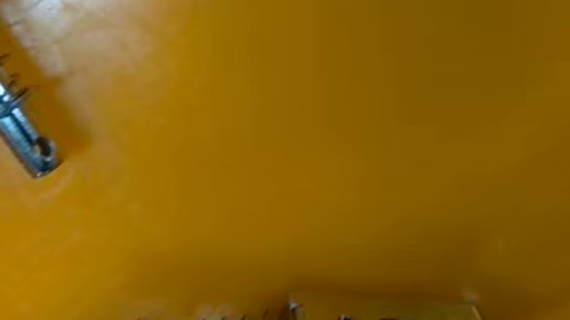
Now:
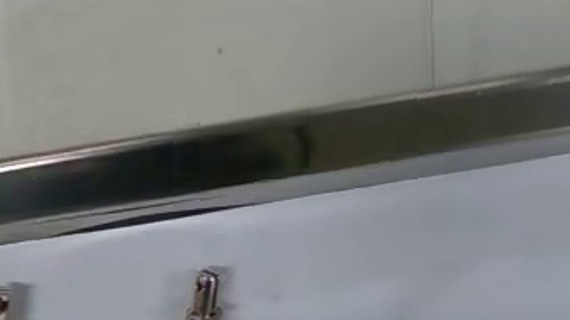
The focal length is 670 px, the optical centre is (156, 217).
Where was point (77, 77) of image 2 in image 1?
out of view
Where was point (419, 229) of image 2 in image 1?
out of view
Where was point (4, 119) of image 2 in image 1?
out of view
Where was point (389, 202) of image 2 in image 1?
out of view
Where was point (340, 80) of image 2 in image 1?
out of view
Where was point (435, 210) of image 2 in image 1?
out of view
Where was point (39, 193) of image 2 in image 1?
out of view
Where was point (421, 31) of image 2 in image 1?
out of view
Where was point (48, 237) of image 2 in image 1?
out of view
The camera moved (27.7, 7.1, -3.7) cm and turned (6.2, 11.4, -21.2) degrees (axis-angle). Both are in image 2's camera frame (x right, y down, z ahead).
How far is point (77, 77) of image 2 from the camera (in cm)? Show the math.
Match in image 1: out of view, so can't triangulate
Depth ≈ 15.0 cm
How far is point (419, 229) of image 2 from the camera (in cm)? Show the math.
Match in image 1: out of view, so can't triangulate
Depth ≈ 16.0 cm
